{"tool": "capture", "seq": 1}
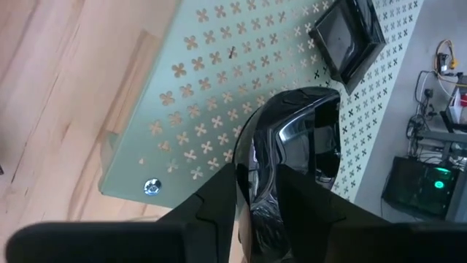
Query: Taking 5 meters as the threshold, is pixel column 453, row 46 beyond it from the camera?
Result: no
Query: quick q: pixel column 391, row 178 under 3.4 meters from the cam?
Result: yes
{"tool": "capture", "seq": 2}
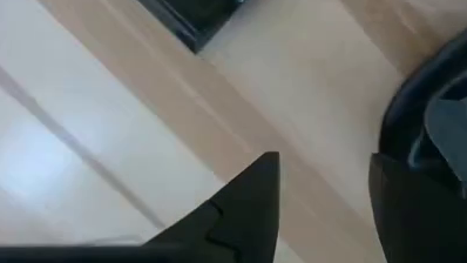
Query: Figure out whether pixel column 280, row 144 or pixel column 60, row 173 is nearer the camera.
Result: pixel column 280, row 144
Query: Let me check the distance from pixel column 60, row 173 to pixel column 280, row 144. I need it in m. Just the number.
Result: 0.116
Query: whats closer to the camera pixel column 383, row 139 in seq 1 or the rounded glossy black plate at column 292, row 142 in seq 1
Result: rounded glossy black plate at column 292, row 142 in seq 1
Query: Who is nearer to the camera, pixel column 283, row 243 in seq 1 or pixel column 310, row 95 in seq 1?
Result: pixel column 283, row 243 in seq 1
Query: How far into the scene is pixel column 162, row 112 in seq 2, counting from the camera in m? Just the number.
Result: 0.178
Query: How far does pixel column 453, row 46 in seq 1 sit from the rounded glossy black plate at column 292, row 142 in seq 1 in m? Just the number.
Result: 3.401
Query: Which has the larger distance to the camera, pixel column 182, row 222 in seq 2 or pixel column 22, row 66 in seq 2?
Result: pixel column 22, row 66 in seq 2
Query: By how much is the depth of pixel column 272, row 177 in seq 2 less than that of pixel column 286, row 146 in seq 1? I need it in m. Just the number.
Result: 0.025
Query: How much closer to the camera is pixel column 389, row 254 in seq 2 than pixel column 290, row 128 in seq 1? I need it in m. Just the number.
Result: 0.025
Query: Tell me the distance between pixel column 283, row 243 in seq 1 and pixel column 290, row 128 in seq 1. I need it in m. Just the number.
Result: 0.051
